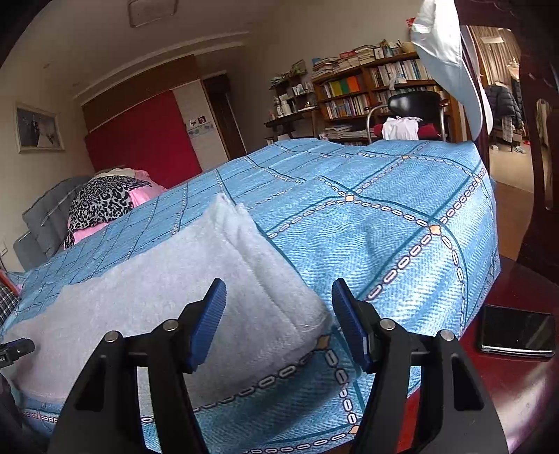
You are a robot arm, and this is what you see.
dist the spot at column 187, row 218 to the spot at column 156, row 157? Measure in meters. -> The distance is about 3.359m.
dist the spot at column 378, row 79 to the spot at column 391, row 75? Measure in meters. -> The distance is about 0.155m.
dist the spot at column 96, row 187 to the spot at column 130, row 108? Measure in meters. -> The distance is about 2.683m.
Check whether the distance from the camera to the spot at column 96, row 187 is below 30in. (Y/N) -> N
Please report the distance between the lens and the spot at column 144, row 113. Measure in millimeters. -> It's about 2750mm away.
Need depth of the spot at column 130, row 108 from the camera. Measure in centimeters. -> 262.2cm from the camera.
